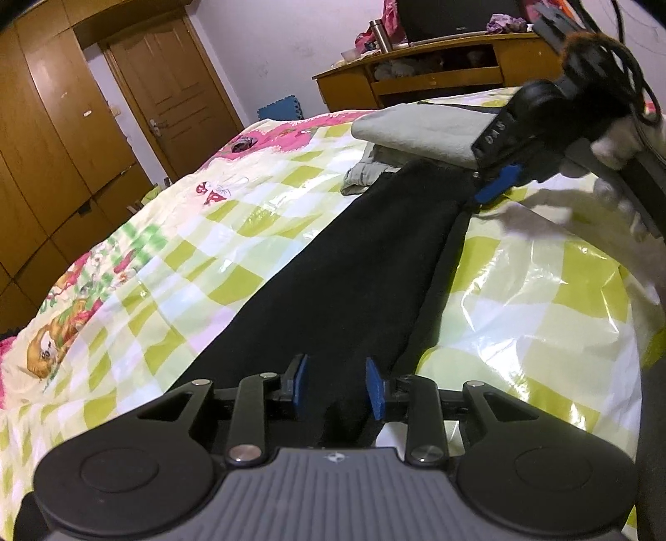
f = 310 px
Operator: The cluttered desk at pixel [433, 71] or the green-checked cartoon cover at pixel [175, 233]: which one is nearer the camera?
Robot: It's the green-checked cartoon cover.
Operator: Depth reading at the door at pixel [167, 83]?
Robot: The door at pixel [167, 83] sits about 1988 millimeters away.
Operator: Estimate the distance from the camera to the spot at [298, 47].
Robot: Its depth is about 1700 millimeters.
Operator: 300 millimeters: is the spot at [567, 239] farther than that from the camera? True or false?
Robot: False
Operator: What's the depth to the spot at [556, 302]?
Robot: Close to 158 millimeters.
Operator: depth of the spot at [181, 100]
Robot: Roughly 2142 millimeters.
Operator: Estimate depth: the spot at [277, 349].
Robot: I'd estimate 182 millimeters.
